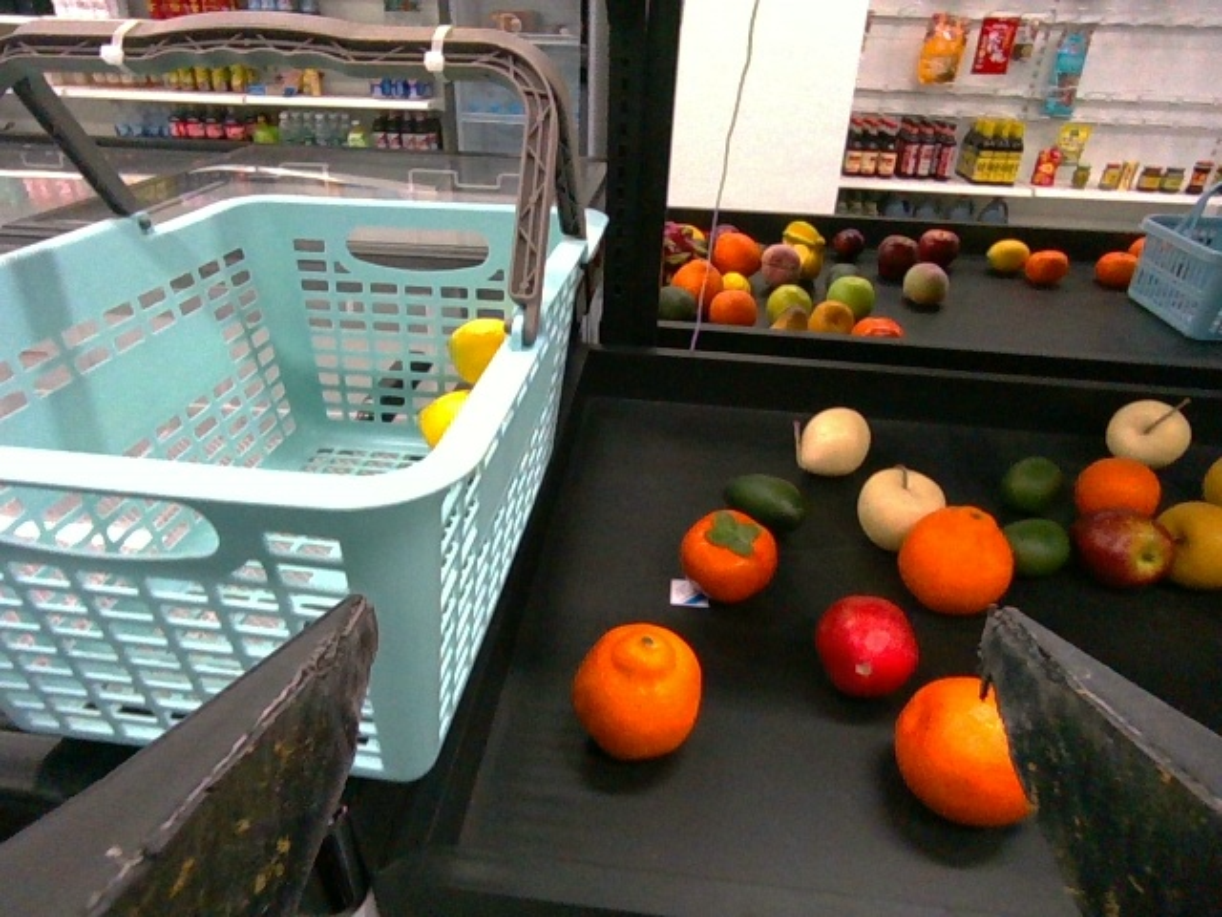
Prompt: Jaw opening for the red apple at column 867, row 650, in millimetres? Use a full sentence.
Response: The real-world width of the red apple at column 867, row 650 is close to 75 millimetres.

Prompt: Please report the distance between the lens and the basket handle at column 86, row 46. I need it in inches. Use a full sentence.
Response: Looking through the camera, the basket handle at column 86, row 46 is about 11.5 inches away.

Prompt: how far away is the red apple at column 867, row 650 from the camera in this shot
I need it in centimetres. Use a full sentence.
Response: The red apple at column 867, row 650 has a depth from the camera of 55.4 centimetres.

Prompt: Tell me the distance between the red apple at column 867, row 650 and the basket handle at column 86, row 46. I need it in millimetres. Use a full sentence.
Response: The actual distance between the red apple at column 867, row 650 and the basket handle at column 86, row 46 is close to 556 millimetres.

